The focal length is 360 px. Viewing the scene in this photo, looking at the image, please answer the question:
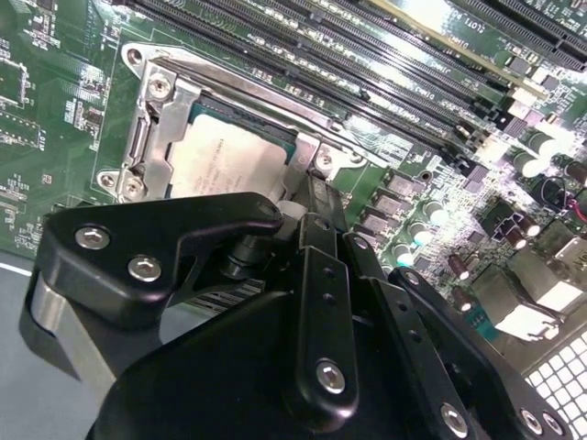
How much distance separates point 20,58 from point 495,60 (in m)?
0.179

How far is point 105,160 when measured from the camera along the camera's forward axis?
15.7cm

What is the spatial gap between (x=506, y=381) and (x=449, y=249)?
3.94 inches

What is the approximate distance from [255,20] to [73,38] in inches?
2.67

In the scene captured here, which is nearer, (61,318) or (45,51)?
(61,318)

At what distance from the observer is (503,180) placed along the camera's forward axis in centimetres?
16.1

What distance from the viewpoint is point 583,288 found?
0.158 meters

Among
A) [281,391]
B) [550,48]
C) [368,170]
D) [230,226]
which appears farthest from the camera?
[368,170]

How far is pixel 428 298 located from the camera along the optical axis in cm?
11.0

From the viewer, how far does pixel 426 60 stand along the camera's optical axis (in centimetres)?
13.4

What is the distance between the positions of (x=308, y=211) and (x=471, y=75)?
81mm

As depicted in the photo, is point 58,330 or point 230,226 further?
point 230,226

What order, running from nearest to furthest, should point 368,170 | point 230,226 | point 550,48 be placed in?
point 230,226 < point 550,48 < point 368,170

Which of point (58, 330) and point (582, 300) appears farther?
point (582, 300)

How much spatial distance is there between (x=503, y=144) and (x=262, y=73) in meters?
0.093

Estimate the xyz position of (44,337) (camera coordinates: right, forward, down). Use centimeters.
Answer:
(-5.1, 7.4, 2.5)

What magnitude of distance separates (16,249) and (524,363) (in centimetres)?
26.1

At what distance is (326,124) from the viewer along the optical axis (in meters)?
0.147

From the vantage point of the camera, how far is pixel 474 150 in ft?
0.452

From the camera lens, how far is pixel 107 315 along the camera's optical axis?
0.067m

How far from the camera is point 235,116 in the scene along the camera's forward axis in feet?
0.463

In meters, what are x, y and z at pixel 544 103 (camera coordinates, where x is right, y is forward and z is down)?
(0.101, 0.143, -0.046)

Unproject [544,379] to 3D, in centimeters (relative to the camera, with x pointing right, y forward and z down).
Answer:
(11.6, 16.5, 7.5)
